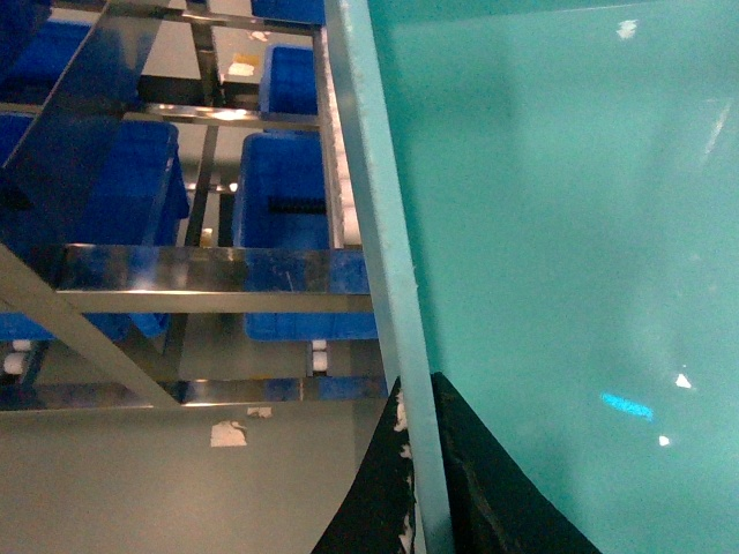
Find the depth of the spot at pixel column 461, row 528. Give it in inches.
2.9

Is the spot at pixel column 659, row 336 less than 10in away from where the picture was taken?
Yes

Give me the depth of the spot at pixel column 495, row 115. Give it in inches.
6.7

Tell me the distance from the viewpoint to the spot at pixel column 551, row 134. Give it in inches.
6.8

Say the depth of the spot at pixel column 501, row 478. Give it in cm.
6.8

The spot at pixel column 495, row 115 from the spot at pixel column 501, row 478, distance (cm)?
14.0

